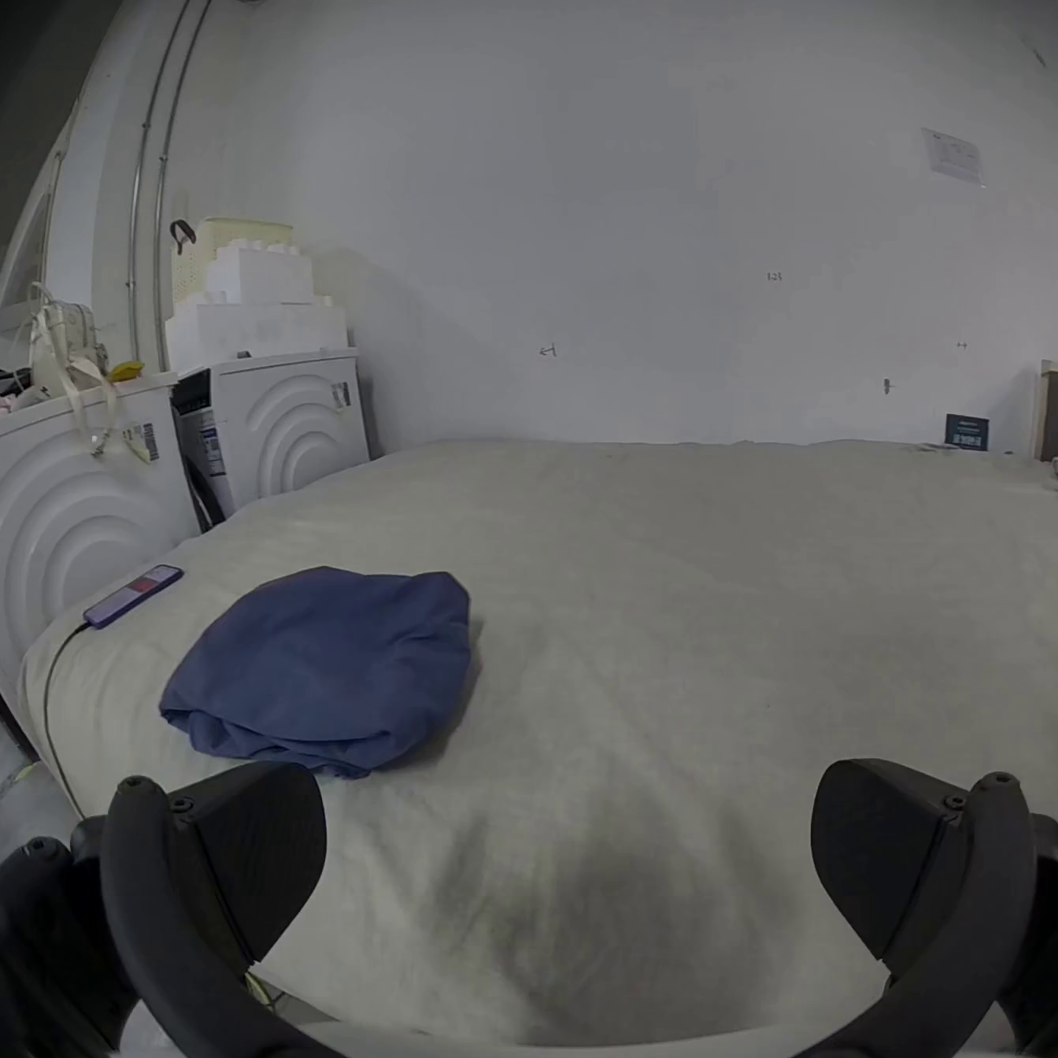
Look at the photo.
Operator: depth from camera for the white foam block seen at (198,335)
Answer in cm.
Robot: ~70.5 cm
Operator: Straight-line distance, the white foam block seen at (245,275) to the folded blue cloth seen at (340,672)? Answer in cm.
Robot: ~115.9 cm
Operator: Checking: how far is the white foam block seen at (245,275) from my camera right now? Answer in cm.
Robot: ~79.4 cm
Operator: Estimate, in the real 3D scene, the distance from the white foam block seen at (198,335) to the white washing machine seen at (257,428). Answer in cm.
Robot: ~27.6 cm
